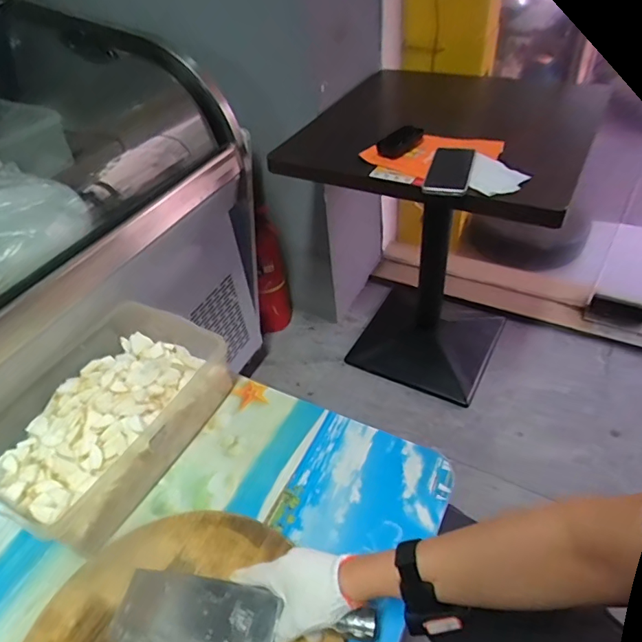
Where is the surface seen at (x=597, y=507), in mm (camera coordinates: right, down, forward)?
(245, 165, 417)

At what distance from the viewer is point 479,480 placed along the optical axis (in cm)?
119.6

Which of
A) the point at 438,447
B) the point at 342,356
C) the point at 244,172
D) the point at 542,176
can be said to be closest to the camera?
the point at 542,176

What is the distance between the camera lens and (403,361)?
1.484 meters

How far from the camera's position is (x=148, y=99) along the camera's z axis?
3.399 ft

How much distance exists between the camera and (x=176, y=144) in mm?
1099

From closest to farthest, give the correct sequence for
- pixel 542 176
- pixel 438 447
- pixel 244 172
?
pixel 542 176, pixel 244 172, pixel 438 447

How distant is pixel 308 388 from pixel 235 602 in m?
0.927

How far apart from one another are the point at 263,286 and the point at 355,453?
872 millimetres

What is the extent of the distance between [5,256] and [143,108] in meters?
0.526

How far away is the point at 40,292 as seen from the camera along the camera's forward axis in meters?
0.883

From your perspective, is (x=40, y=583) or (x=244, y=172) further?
(x=244, y=172)

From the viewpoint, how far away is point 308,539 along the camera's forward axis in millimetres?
647

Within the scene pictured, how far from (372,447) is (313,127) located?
2.119 ft

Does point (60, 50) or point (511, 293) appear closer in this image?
point (60, 50)

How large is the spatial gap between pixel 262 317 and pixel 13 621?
3.489ft

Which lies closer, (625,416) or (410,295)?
(625,416)

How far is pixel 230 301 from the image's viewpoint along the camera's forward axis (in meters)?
1.271

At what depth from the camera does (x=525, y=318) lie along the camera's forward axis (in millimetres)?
1525

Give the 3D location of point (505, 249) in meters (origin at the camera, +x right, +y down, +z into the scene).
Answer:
(0.668, -0.257, 1.705)

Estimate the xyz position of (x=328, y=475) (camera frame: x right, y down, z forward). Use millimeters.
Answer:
(11, 233, 710)

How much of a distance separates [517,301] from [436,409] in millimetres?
510

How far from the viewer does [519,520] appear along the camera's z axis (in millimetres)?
434
